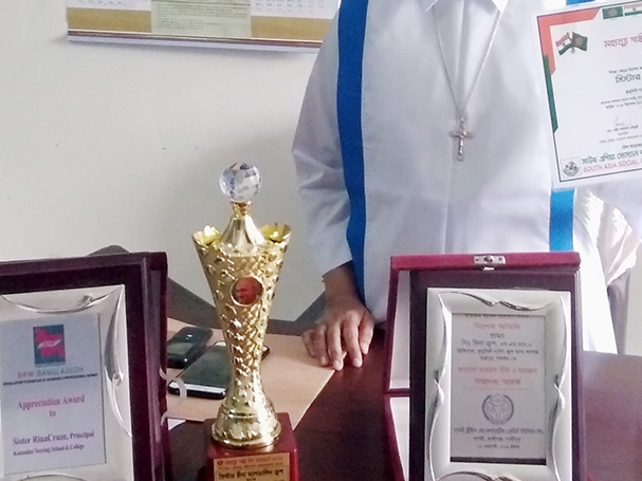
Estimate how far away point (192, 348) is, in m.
1.375
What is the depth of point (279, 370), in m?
1.285
